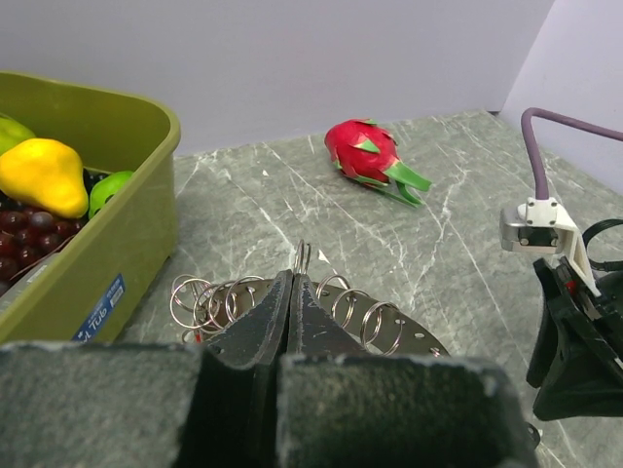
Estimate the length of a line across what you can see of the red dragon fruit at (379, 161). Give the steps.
True size ≈ 18.3 cm
Endpoints: (328, 131), (428, 190)
Apparent size = √((428 − 328)² + (190 − 131)²) = 116 px
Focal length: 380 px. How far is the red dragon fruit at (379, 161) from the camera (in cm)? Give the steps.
Distance = focal length × true size / apparent size = 380 × 18.3 / 116 = 59.9 cm
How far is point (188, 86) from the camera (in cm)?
56.2
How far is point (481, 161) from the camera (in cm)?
72.7
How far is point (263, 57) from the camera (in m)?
0.583
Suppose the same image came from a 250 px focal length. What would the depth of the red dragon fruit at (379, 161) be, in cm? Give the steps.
Distance = focal length × true size / apparent size = 250 × 18.3 / 116 = 39.4 cm
